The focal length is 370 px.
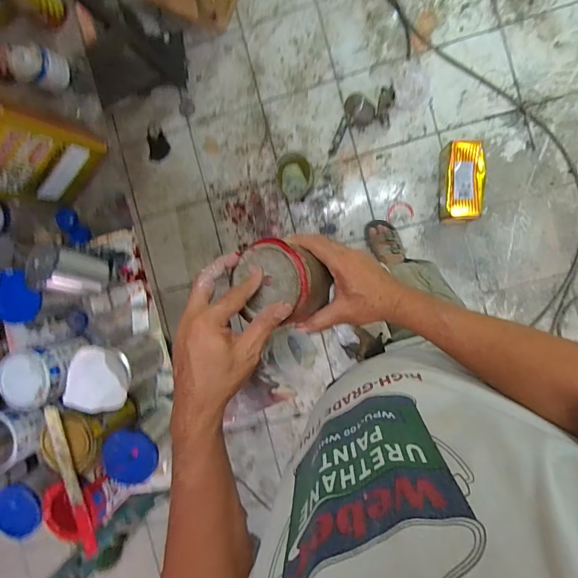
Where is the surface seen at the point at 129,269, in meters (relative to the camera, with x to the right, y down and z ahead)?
(-0.322, -0.047, 0.791)

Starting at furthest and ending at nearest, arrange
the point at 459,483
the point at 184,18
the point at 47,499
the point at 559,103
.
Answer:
the point at 184,18, the point at 559,103, the point at 47,499, the point at 459,483

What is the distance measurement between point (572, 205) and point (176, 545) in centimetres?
144.8

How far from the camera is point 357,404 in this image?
391 mm

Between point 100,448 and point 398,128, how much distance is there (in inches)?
49.58

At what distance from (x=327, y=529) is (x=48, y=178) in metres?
0.744

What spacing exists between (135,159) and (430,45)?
1.182m

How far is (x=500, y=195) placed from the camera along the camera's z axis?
4.078ft

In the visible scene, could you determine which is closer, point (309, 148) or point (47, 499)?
point (47, 499)

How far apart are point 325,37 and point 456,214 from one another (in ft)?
2.659

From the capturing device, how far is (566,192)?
1194mm

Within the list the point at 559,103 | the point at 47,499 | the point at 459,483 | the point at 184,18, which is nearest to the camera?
the point at 459,483

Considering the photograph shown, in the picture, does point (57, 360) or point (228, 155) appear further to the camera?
point (228, 155)

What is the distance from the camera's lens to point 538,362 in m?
0.356

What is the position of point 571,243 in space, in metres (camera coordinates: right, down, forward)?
(0.973, -0.162, 1.210)

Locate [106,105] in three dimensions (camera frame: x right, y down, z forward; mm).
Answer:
(-685, -704, 1403)

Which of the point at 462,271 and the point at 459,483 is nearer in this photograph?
the point at 459,483

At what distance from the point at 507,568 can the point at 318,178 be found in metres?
1.282

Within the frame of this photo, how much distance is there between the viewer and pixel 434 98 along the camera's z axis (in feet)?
4.050

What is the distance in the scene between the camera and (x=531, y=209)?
121.8 cm

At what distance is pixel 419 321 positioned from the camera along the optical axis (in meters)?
0.419

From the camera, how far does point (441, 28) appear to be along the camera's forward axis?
3.969ft

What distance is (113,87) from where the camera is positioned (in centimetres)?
137.6
